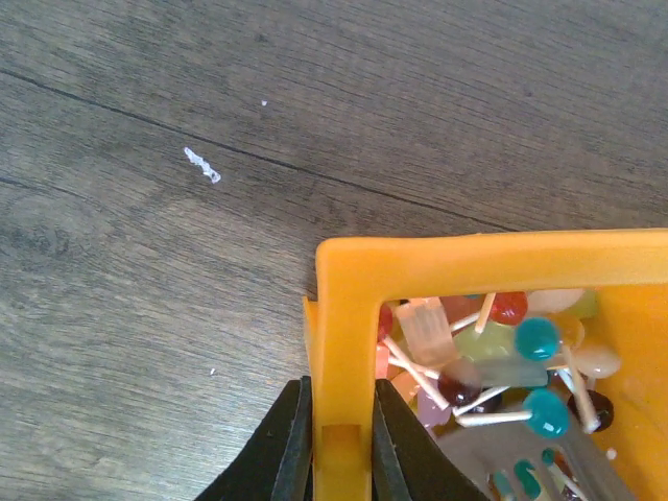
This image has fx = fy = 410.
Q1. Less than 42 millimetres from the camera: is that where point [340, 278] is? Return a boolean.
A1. False

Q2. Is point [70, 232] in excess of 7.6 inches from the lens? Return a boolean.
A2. False

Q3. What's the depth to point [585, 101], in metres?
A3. Around 0.147 metres.

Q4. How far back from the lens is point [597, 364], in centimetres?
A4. Around 13.3 centimetres.

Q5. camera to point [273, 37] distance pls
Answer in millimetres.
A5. Around 133 millimetres.

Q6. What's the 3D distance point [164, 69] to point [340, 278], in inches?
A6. Around 4.1 inches.

